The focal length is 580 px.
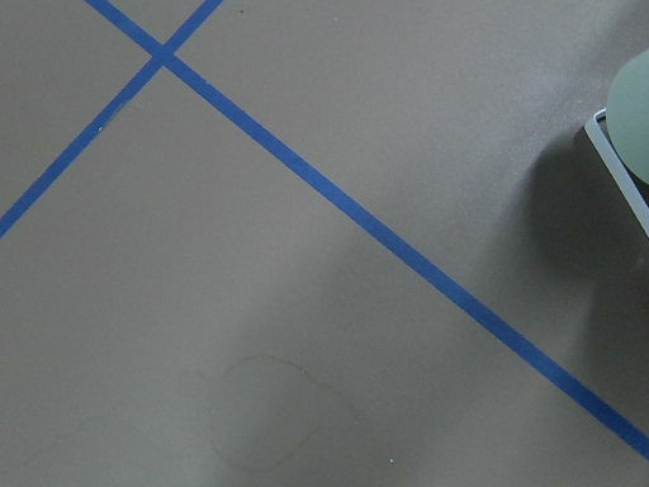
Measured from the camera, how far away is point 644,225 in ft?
1.113

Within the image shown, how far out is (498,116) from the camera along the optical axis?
362mm

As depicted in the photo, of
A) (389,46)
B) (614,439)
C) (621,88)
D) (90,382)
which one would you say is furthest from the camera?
(389,46)

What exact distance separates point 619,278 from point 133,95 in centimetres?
32.0

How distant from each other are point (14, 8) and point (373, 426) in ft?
1.207

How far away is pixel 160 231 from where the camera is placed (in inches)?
14.34

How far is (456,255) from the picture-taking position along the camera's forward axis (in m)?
0.350

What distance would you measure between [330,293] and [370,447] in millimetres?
90

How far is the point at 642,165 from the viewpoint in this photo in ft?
0.938

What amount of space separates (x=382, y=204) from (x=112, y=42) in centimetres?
21.3

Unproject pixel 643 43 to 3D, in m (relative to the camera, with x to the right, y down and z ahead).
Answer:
(0.197, -0.123, 0.364)

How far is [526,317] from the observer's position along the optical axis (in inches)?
13.46

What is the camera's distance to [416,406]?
0.338 metres

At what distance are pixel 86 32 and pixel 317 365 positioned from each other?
27.1 centimetres

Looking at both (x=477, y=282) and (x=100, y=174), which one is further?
(x=100, y=174)

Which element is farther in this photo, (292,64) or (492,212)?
(292,64)

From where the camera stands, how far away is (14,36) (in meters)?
0.393

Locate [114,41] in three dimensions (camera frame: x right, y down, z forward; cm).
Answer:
(-14.2, -13.7, 38.7)

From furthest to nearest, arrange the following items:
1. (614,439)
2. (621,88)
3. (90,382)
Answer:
(90,382) > (614,439) > (621,88)

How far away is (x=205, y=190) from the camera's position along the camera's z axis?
0.367 meters

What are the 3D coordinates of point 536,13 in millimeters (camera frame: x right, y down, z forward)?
(134, -146, 372)

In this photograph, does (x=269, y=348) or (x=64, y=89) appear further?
(x=64, y=89)

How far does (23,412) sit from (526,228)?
1.058ft
